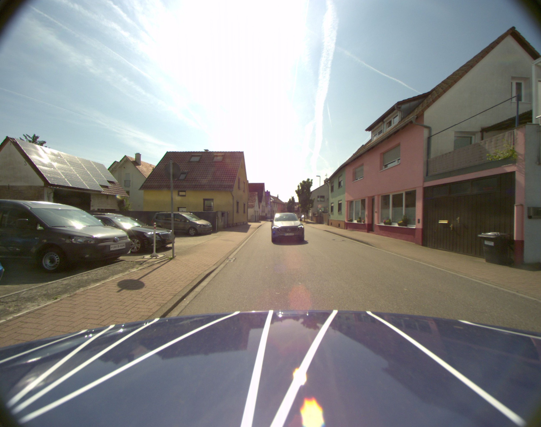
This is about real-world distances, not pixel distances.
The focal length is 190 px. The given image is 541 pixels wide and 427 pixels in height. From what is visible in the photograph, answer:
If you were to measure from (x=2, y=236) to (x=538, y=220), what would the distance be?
13.0 metres

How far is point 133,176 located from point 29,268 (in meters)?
32.6

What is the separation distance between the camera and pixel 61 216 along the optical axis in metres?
5.48

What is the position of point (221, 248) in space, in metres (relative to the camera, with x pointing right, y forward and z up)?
(-2.40, 9.16, -1.58)

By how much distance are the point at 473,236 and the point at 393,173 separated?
17.1 ft

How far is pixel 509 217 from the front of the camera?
18.8 ft

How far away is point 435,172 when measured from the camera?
27.3ft

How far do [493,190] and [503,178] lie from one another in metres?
0.52

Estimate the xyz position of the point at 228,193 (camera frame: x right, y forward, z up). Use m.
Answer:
(-4.39, 19.32, 2.25)

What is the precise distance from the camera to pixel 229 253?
8.20 m

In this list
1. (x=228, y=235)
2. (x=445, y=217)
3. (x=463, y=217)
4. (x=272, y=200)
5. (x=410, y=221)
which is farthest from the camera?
(x=272, y=200)

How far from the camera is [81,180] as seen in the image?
19516mm

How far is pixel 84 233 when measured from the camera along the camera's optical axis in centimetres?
519

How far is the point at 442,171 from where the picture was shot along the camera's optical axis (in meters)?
8.01

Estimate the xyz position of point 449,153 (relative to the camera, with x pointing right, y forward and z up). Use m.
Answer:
(8.15, 8.70, 2.86)

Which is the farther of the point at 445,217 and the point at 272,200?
the point at 272,200

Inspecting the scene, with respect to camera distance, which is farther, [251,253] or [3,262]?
[251,253]

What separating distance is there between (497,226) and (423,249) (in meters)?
2.71

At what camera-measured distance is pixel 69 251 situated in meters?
4.19

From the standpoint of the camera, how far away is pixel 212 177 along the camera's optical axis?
66.6 ft

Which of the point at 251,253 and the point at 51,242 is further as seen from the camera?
the point at 251,253

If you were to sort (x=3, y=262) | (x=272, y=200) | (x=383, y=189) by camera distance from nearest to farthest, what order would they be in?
(x=3, y=262) → (x=383, y=189) → (x=272, y=200)

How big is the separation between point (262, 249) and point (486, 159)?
346 inches
